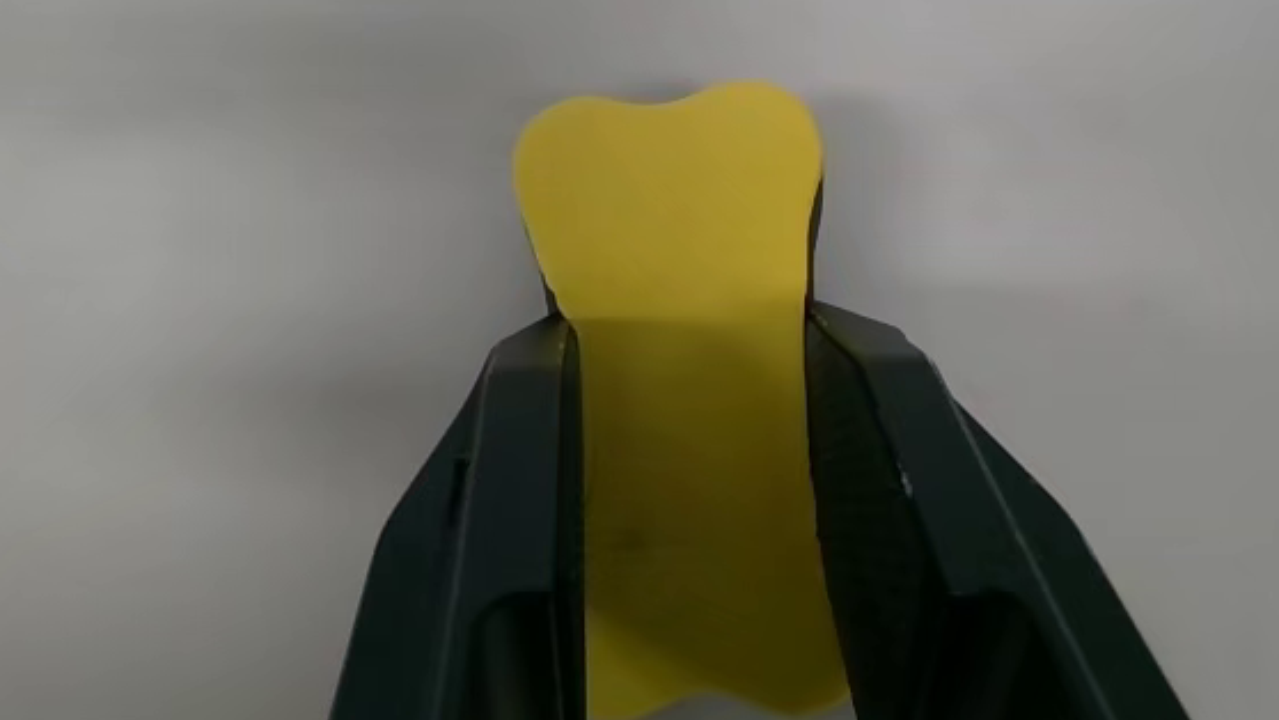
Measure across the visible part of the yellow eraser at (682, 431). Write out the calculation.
Physical span ≈ 5.9 cm
Edge pixels: (664, 103), (698, 694)
Span in the image = sqrt((698 - 664)^2 + (694 - 103)^2) = 592 px
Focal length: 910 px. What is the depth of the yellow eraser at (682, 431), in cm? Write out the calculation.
Depth = focal length * physical span / span in the image = 910 * 5.9 / 592 = 9.1 cm
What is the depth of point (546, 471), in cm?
6.7
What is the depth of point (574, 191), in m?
0.095
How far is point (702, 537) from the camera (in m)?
0.088
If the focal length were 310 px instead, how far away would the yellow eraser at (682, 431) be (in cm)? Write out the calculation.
Depth = focal length * physical span / span in the image = 310 * 5.9 / 592 = 3.1 cm
